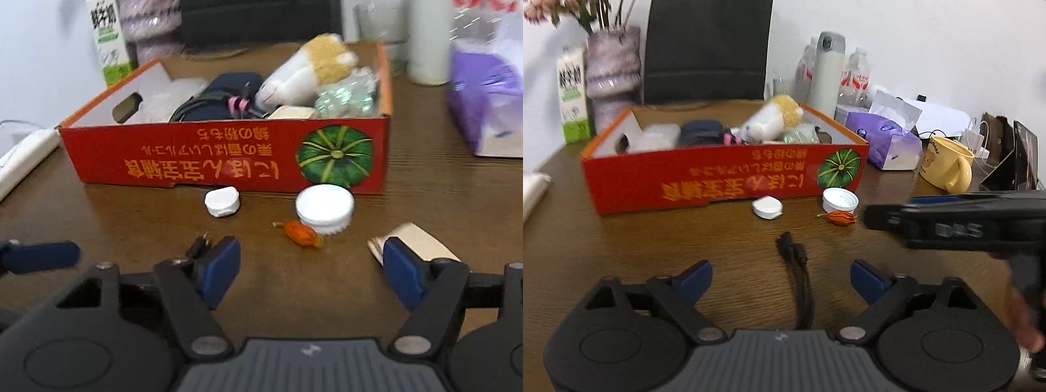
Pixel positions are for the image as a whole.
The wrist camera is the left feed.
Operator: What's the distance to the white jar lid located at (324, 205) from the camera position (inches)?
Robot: 9.6 inches
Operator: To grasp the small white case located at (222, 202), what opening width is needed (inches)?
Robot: 1.1 inches
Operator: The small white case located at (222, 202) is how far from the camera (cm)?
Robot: 26.4 centimetres
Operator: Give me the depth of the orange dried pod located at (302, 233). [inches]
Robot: 9.1 inches
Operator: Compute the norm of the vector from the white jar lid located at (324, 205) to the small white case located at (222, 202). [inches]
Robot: 3.2 inches
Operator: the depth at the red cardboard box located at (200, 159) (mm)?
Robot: 277 millimetres
